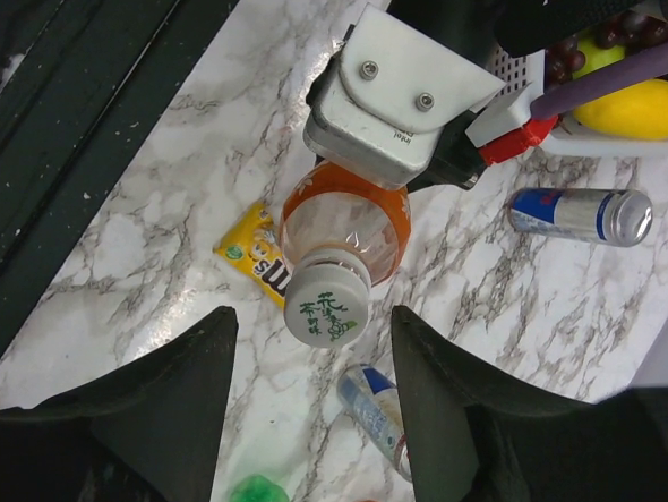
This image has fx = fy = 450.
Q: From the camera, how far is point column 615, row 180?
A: From the lens, point column 615, row 180 is about 22.4 inches away.
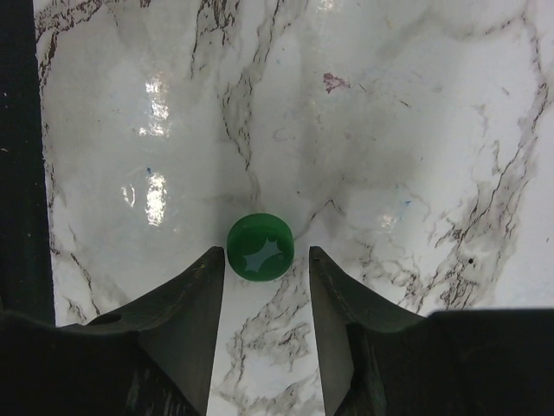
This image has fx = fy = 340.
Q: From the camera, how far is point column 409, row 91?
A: From the lens, point column 409, row 91 is about 5.3 inches away.
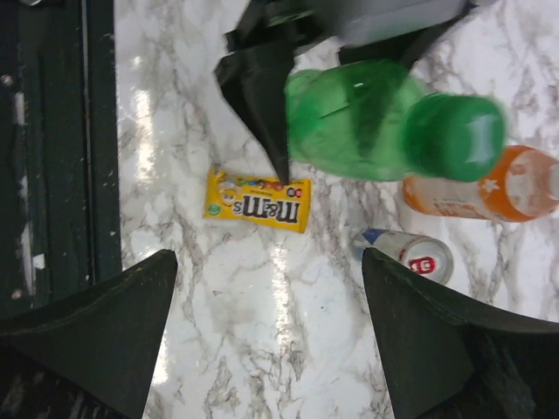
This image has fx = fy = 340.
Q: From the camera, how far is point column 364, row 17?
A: From the lens, point column 364, row 17 is about 3.5 inches away.
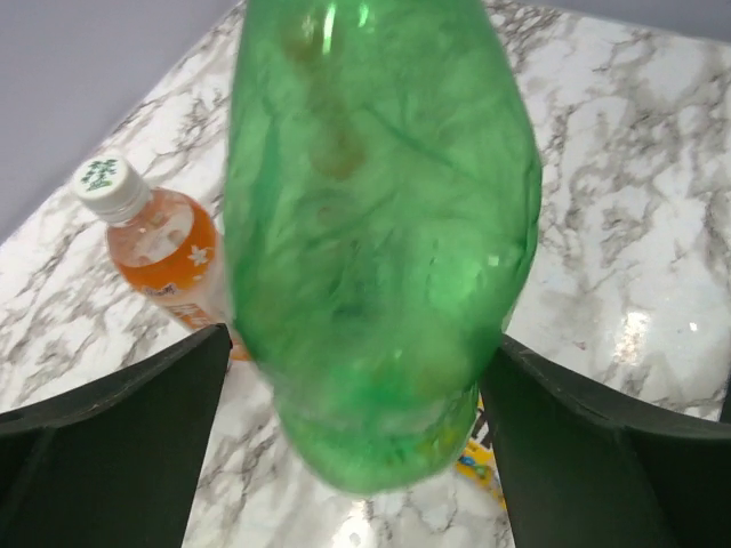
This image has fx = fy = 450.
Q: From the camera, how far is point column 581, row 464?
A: From the lens, point column 581, row 464 is about 3.3 inches away.
